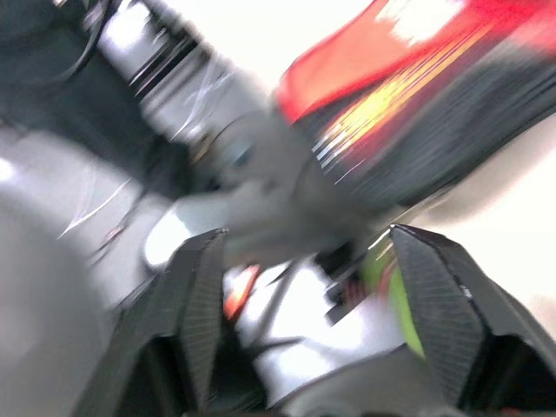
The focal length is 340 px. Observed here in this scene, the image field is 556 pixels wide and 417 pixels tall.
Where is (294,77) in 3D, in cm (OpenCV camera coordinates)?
(1.3, -8.2, 21.2)

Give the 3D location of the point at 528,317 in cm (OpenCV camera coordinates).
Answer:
(4.8, 2.0, 6.3)

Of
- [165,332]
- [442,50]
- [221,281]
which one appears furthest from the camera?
[442,50]

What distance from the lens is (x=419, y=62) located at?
171mm

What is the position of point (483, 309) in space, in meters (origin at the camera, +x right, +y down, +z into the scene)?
(0.040, 0.019, 0.065)

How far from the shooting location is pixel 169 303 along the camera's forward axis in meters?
0.066

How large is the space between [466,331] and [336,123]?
140 mm

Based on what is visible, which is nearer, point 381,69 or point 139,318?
point 139,318

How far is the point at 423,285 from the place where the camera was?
8.5cm

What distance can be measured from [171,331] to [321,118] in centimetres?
15.8

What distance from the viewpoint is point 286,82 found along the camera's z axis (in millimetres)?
216

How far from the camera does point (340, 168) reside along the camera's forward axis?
0.180 m

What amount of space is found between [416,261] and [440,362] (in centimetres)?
2.5

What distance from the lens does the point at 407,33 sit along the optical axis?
0.595 ft

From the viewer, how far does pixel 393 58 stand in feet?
0.591

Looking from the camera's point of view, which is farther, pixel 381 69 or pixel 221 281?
pixel 381 69

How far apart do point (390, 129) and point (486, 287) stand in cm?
11.7

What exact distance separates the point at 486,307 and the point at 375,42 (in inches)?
6.73

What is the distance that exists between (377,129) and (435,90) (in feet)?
0.104

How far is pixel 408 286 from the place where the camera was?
0.316 feet

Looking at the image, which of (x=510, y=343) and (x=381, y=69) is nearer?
(x=510, y=343)

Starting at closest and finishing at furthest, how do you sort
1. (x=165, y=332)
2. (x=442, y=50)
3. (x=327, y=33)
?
(x=165, y=332) → (x=442, y=50) → (x=327, y=33)

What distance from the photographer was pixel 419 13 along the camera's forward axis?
18.3 cm
